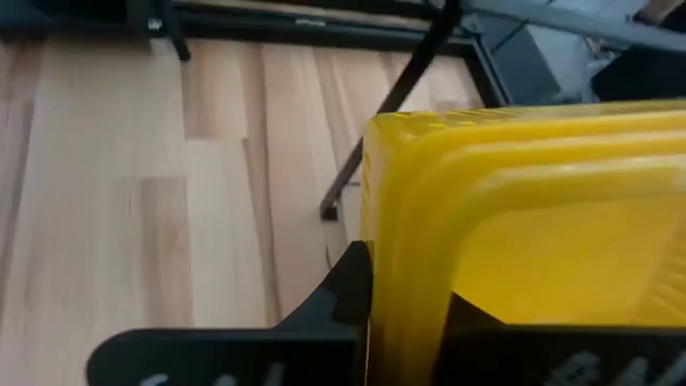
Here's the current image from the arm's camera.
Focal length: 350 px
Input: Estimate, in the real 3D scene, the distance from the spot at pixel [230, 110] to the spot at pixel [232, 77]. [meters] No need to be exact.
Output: 0.03 meters
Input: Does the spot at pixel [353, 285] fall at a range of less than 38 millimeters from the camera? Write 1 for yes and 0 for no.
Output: 0
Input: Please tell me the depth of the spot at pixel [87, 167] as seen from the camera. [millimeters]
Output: 227 millimeters
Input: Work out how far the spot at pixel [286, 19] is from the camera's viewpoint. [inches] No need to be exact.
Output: 12 inches
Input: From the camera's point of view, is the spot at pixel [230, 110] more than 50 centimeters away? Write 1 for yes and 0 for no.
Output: 0
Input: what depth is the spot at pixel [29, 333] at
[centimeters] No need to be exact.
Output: 18 centimeters
